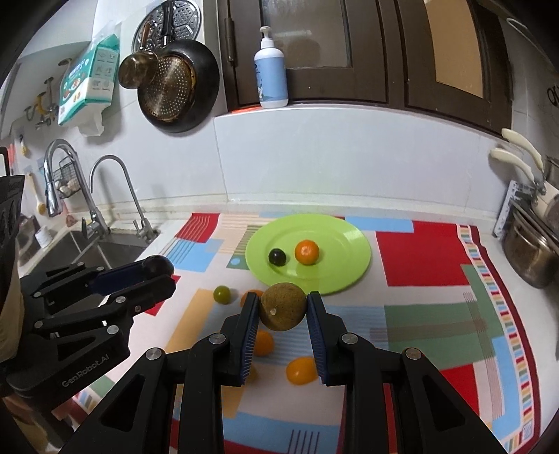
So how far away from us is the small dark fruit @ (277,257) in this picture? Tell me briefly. Looks like 34.6 cm.
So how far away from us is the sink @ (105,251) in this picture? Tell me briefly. Looks like 49.7 cm.
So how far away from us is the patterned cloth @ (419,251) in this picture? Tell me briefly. Looks like 35.5 cm.
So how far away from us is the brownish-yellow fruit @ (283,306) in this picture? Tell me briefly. Looks like 10.4 cm.
